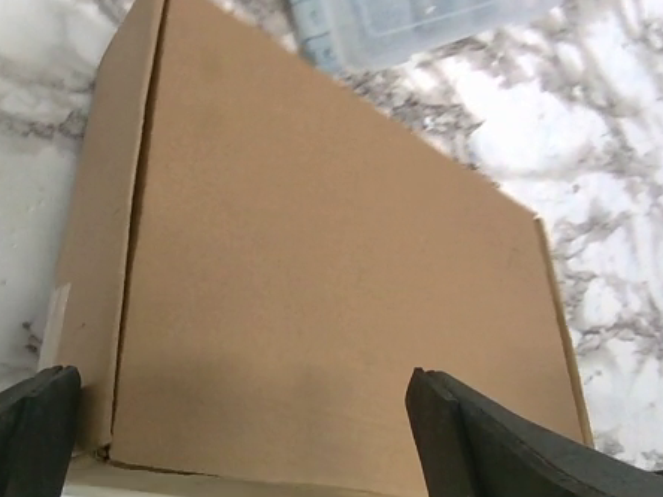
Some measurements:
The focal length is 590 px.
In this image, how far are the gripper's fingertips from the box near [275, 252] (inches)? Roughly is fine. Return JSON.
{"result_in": 2}
